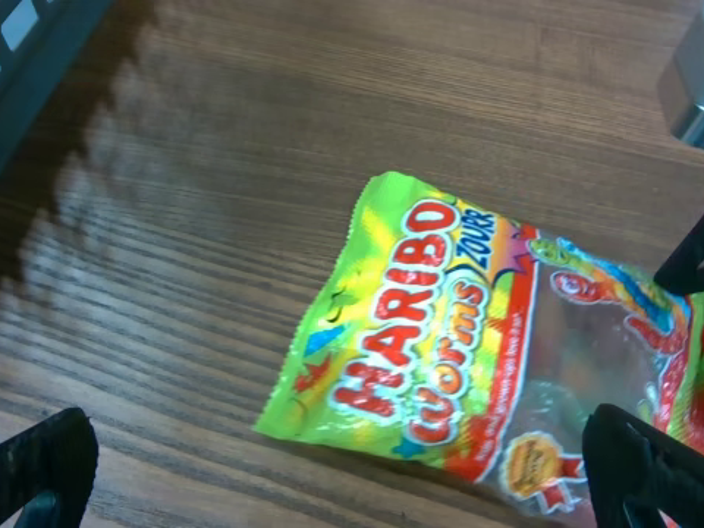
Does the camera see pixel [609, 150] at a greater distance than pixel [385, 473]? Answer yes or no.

yes

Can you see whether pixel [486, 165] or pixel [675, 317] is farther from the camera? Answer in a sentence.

Pixel [486, 165] lies farther out.

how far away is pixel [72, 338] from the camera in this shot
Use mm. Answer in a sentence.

It's 198 mm away.

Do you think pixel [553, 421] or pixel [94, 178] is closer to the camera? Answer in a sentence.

Pretty sure it's pixel [553, 421].

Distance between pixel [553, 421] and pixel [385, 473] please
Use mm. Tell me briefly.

Approximately 67 mm.

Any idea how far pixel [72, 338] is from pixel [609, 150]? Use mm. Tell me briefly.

Looks like 299 mm.

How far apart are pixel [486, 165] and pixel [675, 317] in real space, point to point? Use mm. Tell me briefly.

Close to 119 mm.

